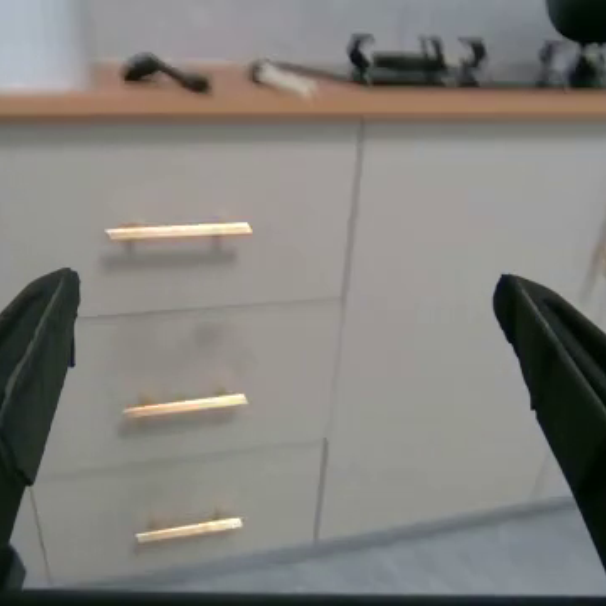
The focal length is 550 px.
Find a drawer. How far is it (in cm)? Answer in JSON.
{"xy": [71, 182], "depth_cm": 54.0}
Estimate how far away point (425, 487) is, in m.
0.908
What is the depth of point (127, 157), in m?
0.543
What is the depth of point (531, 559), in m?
0.974
